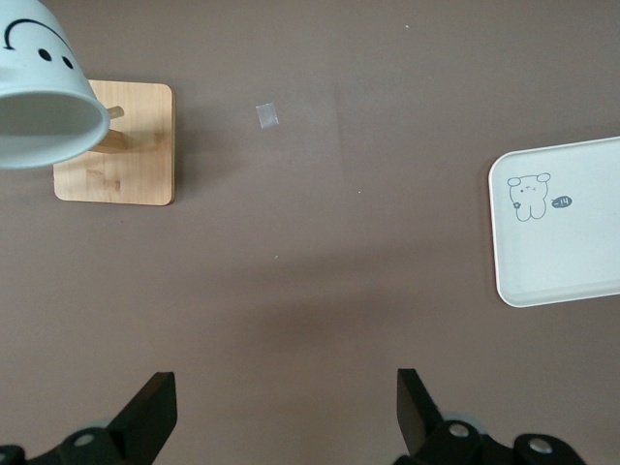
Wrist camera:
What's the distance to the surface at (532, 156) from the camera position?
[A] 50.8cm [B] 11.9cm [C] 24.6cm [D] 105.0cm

[A] 50.8cm

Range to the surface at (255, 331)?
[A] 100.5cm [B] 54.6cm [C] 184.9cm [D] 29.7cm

[B] 54.6cm

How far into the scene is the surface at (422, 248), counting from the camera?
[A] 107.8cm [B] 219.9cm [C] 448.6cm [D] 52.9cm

[D] 52.9cm

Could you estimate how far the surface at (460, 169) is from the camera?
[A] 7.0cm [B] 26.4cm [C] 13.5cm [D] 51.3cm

[D] 51.3cm

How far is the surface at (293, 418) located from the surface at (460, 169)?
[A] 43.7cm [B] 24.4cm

[A] 43.7cm

